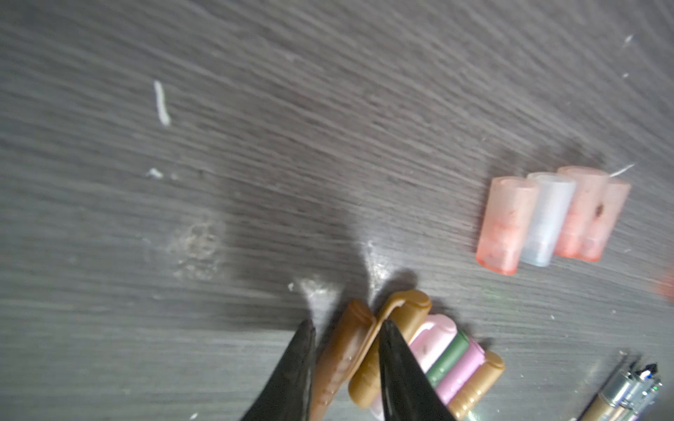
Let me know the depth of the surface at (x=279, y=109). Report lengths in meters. 0.07 meters
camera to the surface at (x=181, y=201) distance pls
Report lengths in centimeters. 7 centimeters
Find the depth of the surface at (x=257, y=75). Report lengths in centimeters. 6 centimeters
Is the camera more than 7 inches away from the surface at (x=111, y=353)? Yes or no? no
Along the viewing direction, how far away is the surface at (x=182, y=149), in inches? 3 inches
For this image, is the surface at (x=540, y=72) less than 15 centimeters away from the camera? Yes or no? yes
